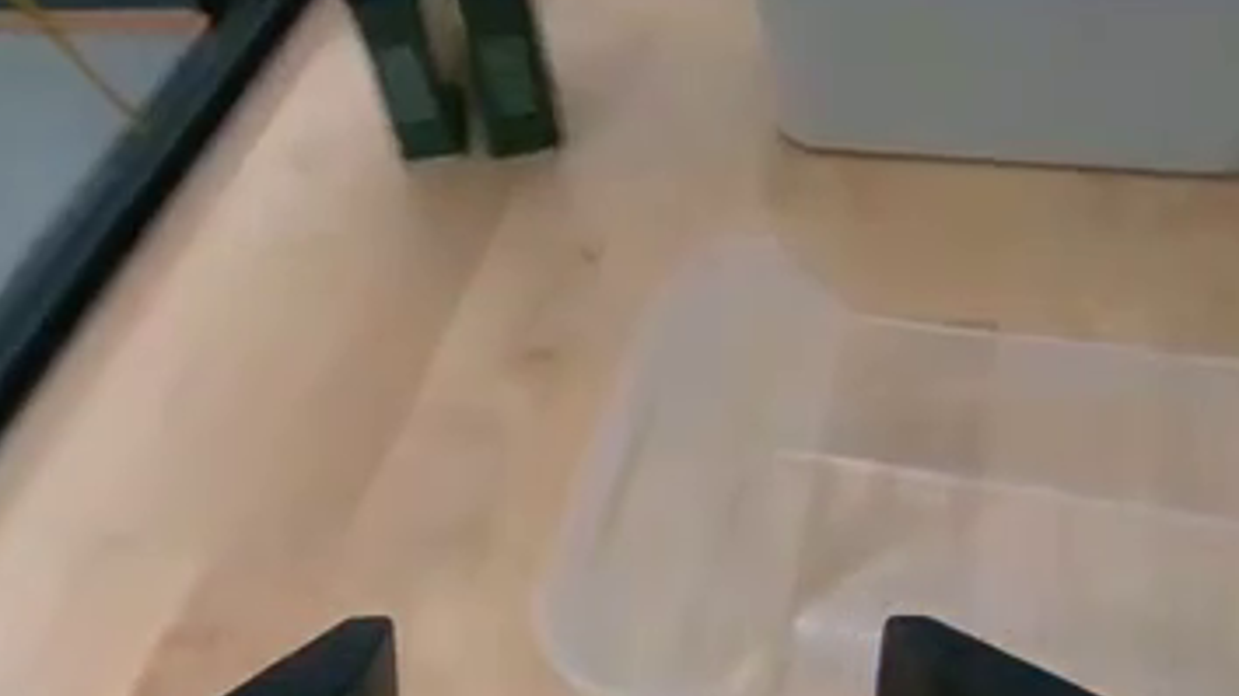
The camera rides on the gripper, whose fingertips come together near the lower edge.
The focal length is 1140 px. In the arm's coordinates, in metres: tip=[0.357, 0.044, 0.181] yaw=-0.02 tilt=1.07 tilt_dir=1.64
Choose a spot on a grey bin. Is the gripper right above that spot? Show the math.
Grey bin: at (1051, 5)
Where the gripper would land: below the picture
Offset right in the picture ≈ 0.140 m
Offset up in the picture ≈ 0.291 m
Picture right, in the arm's axes = (cos(yaw), sin(yaw)) = (cos(-0.02), sin(-0.02)) = (1.000, -0.020)
Picture up, in the arm's axes = (-sin(yaw), cos(yaw)) = (0.020, 1.000)
Move = offset right · picture right + offset up · picture up = 0.140 · (1.000, -0.020) + 0.291 · (0.020, 1.000) = (0.146, 0.288) m
New position = tip + move = (0.357, 0.044) + (0.146, 0.288) = (0.503, 0.332) m
Length of the move = √(0.146² + 0.288²) = 0.323 m
Lined up (within 0.02 m)? 0.323 ≥ 0.02, so no
